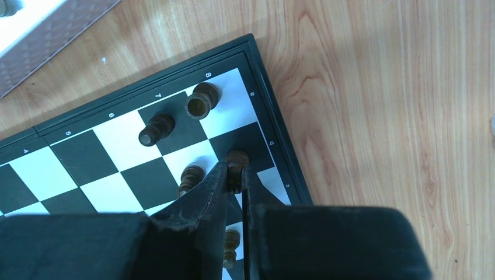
camera-nearest of the board at 79,167 and the dark pawn at 159,128 = the dark pawn
breadth of the dark pawn at 159,128 = 13 millimetres
